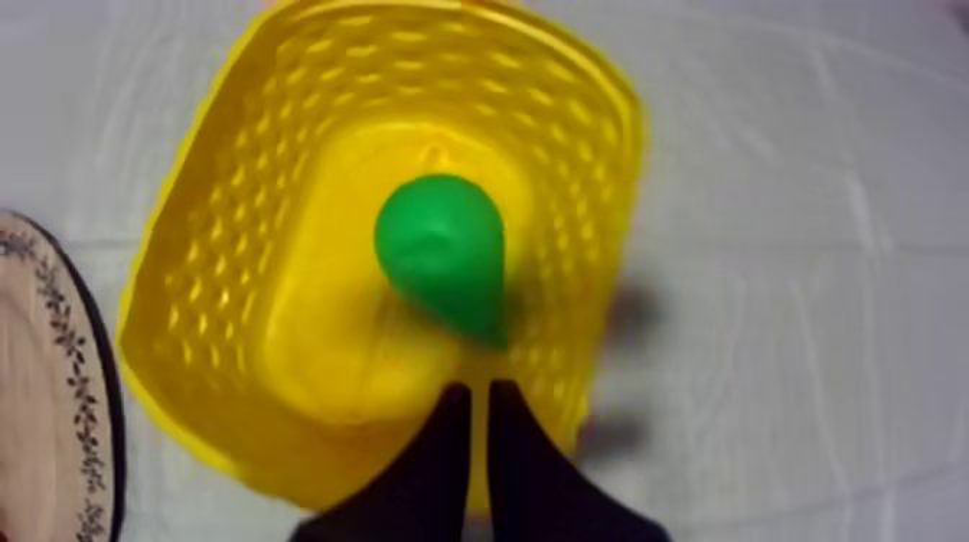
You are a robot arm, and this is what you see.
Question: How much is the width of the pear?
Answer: 59 mm

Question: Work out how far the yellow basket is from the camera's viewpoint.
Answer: 242 mm

